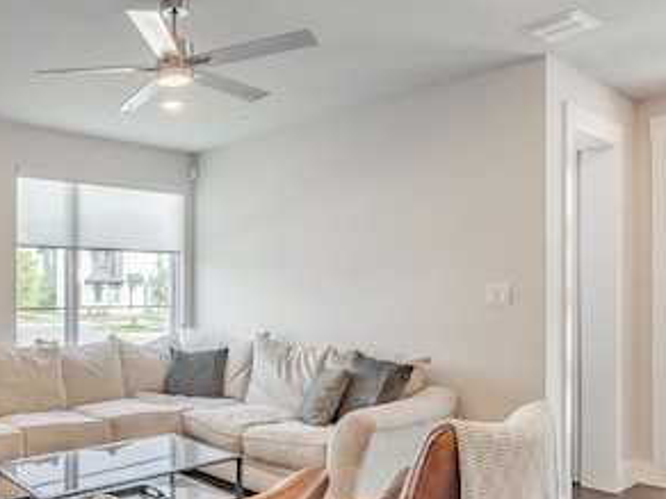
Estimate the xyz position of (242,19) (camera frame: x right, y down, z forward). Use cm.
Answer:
(-46, -109, 314)

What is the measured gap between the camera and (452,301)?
4235mm

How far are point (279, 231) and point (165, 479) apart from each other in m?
2.49

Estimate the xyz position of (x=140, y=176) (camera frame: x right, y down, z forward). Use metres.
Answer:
(-1.74, -0.65, 5.58)

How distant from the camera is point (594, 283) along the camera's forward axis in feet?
15.9

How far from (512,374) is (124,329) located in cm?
321

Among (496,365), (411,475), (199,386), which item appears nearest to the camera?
(411,475)

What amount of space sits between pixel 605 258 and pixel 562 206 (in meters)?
0.96

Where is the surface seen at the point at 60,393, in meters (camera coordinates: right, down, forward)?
(-1.93, 1.02, 4.20)

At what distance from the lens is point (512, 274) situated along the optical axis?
3.99 metres

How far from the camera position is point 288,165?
207 inches

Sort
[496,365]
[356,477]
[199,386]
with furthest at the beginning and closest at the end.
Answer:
[199,386]
[496,365]
[356,477]

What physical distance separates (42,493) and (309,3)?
2483 millimetres

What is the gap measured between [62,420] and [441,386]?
2.40m

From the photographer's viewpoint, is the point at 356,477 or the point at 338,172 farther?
the point at 338,172

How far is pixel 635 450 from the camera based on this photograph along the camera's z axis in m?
4.97

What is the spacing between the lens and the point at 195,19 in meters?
3.08

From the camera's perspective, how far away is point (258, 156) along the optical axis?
18.0 feet

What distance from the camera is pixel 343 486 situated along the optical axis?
3.33 meters

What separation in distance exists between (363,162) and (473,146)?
2.73 ft

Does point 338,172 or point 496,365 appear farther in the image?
point 338,172

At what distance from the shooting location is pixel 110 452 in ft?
10.7

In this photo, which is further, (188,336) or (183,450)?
(188,336)
